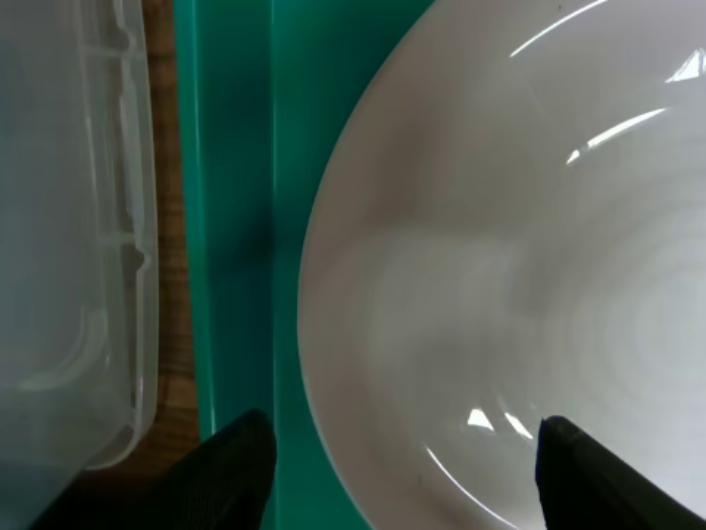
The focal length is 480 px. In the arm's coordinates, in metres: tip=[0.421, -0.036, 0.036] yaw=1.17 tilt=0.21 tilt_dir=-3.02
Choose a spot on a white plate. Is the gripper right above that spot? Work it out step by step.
White plate: at (590, 248)
Going straight down, the gripper lands at: (415, 363)
Gap right in the image ≈ 0.041 m
Gap up in the image ≈ 0.032 m
Image right, in the arm's axes = (cos(yaw), sin(yaw)) = (cos(1.17), sin(1.17)) = (0.390, 0.921)
Image up, in the arm's axes = (-sin(yaw), cos(yaw)) = (-0.921, 0.390)
Move = gap right * image right + gap up * image up = 0.041 * (0.390, 0.921) + 0.032 * (-0.921, 0.390) = (-0.013, 0.050) m
Target = tip + move = (0.421, -0.036) + (-0.013, 0.050) = (0.408, 0.014) m
Length of the move = sqrt((-0.013)^2 + 0.050^2) = 0.052 m
Lined up (within 0.02 m)? 0.052 >= 0.02, so no
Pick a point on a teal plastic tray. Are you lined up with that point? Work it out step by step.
Teal plastic tray: at (280, 58)
Going straight down, the gripper lands at: (415, 363)
Gap right in the image ≈ -0.034 m
Gap up in the image ≈ 0.075 m
Image right, in the arm's axes = (cos(yaw), sin(yaw)) = (cos(1.17), sin(1.17)) = (0.390, 0.921)
Image up, in the arm's axes = (-sin(yaw), cos(yaw)) = (-0.921, 0.390)
Move = gap right * image right + gap up * image up = -0.034 * (0.390, 0.921) + 0.075 * (-0.921, 0.390) = (-0.082, -0.002) m
Target = tip + move = (0.421, -0.036) + (-0.082, -0.002) = (0.339, -0.038) m
Length of the move = sqrt((-0.082)^2 + (-0.002)^2) = 0.082 m
Lined up (within 0.02 m)? 0.082 >= 0.02, so no
